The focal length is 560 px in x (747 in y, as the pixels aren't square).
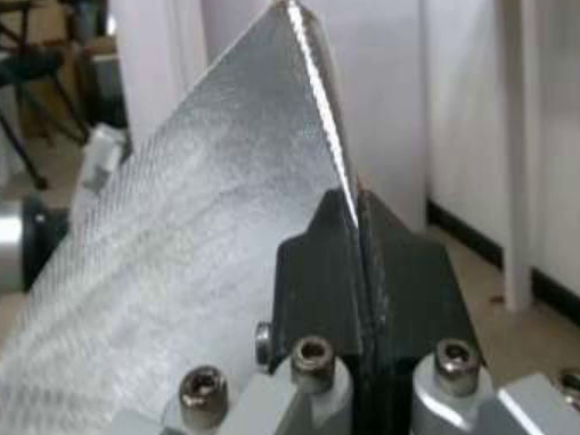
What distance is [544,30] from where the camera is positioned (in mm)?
1096

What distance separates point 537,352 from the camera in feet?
3.587

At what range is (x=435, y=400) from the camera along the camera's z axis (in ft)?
0.284

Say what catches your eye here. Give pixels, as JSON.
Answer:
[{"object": "food delivery bag", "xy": [201, 224]}]

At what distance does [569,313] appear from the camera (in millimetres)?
1154

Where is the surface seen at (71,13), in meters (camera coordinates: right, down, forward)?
(-1.233, -0.869, 3.143)

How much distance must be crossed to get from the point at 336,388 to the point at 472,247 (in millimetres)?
1470

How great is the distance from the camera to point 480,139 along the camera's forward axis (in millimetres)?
1365

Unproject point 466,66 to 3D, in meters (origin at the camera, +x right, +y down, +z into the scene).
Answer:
(0.448, -0.284, 1.369)

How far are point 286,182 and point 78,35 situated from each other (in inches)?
138.26

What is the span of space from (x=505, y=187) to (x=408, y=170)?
17.73 inches

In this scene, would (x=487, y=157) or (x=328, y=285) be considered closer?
(x=328, y=285)

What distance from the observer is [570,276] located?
114.6 centimetres

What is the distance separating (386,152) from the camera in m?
1.555

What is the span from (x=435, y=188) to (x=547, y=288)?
0.466 metres

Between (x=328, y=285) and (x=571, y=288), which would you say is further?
(x=571, y=288)

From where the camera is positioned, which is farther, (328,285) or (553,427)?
(328,285)

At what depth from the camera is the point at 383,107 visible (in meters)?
1.517
